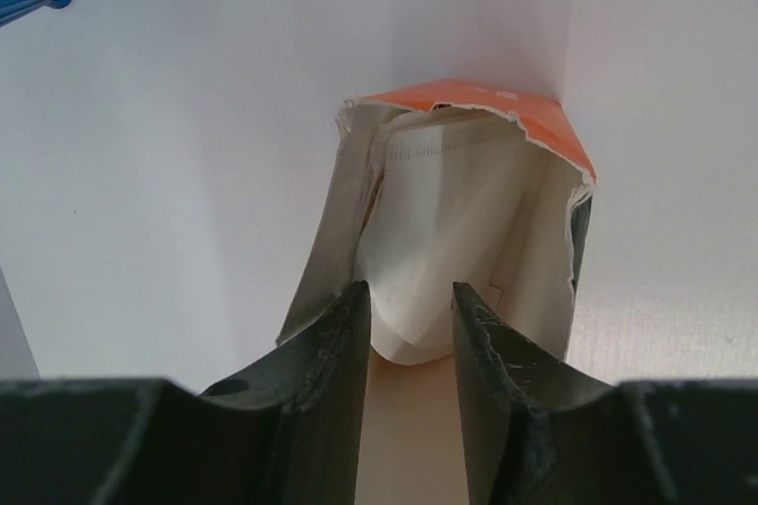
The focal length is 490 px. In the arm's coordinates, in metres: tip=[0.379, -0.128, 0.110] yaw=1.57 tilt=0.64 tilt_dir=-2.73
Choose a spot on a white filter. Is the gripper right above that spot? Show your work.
White filter: pixel (474, 198)
Going straight down, the gripper lands at: (431, 264)
Offset right in the image: about 0.011 m
Offset up in the image: about 0.020 m
Image right, in the arm's axes = (cos(yaw), sin(yaw)) = (cos(1.57), sin(1.57)) = (0.001, 1.000)
Image up, in the arm's axes = (-sin(yaw), cos(yaw)) = (-1.000, 0.001)
Move = offset right * image right + offset up * image up = 0.011 * (0.001, 1.000) + 0.020 * (-1.000, 0.001) = (-0.020, 0.011) m
Target = tip + move = (0.379, -0.128) + (-0.020, 0.011) = (0.359, -0.117) m
Distance to move = sqrt((-0.020)^2 + 0.011^2) = 0.023 m
Lined up (within 0.02 m)? 0.023 >= 0.02, so no
